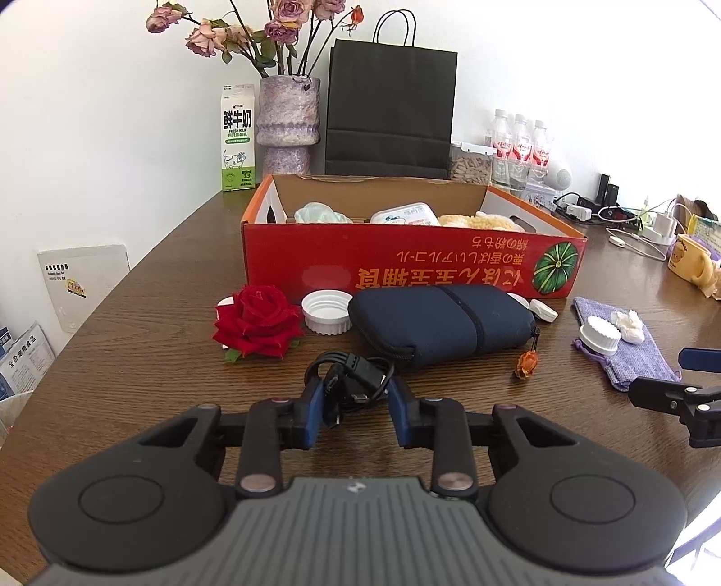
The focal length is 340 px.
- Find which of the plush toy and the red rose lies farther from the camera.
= plush toy
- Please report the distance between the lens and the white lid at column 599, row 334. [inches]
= 8.9
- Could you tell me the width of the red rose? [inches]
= 2.2
